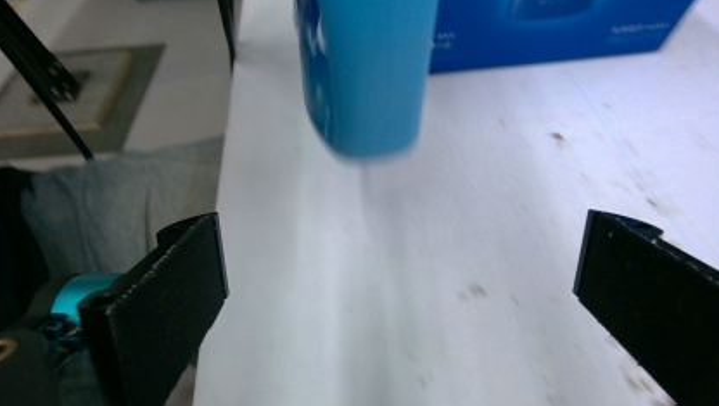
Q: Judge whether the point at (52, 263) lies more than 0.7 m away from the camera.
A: No
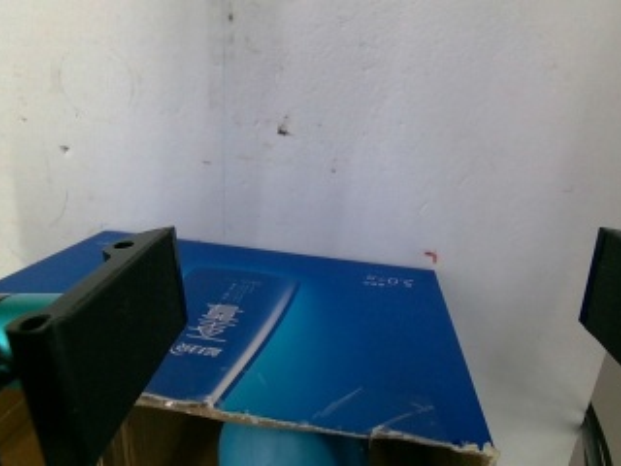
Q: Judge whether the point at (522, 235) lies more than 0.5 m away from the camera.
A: No
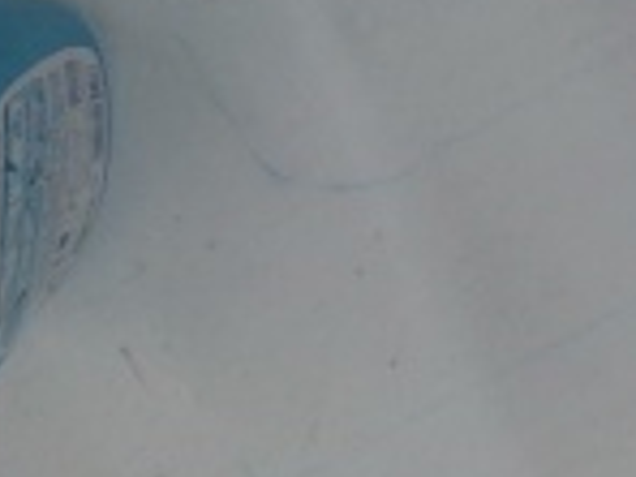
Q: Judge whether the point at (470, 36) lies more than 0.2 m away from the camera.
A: Yes
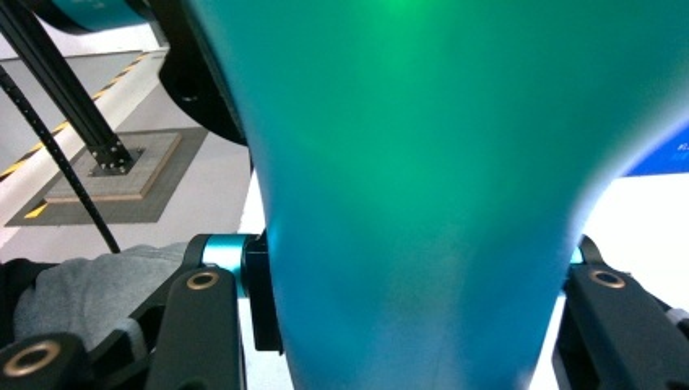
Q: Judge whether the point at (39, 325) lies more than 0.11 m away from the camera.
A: Yes
